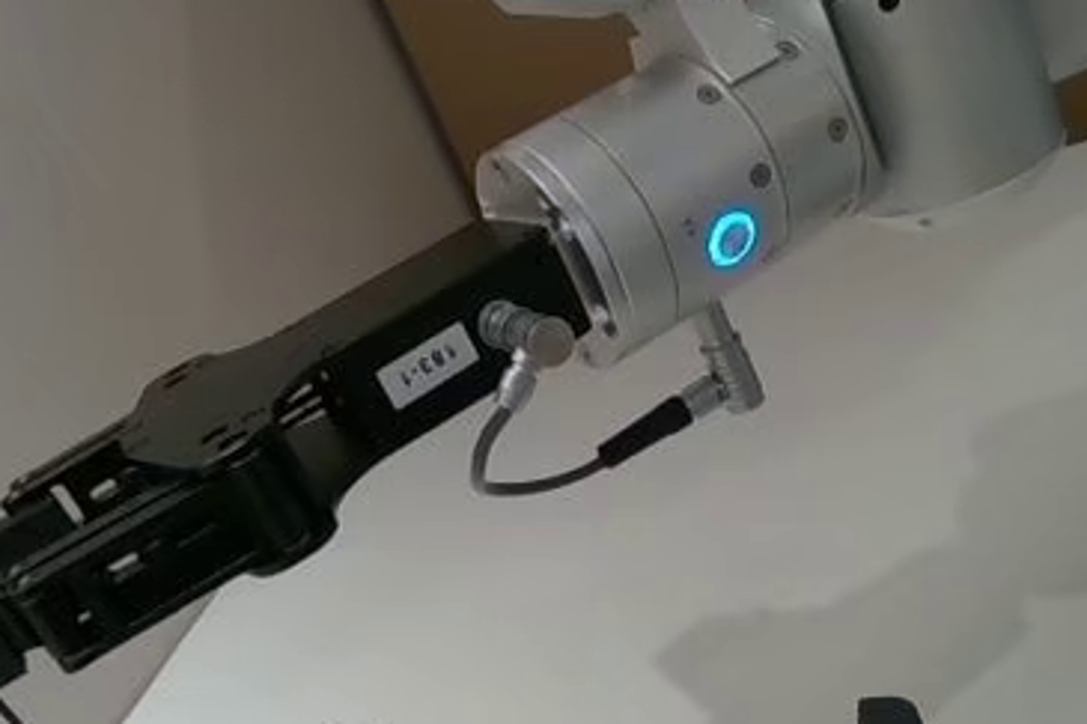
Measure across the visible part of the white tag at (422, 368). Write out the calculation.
Real size ~ 2.1 cm
Edge pixels: (384, 392), (468, 340)
Apparent size = sqrt((468 - 384)**2 + (392 - 340)**2) = 99 px
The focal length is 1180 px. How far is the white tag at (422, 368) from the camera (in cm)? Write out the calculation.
Depth = focal length * real size / apparent size = 1180 * 2.1 / 99 = 25.0 cm
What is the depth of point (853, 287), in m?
0.681
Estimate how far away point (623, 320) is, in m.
0.266
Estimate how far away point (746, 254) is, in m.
0.279
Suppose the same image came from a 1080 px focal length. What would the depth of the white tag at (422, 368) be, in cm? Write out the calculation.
Depth = focal length * real size / apparent size = 1080 * 2.1 / 99 = 22.9 cm
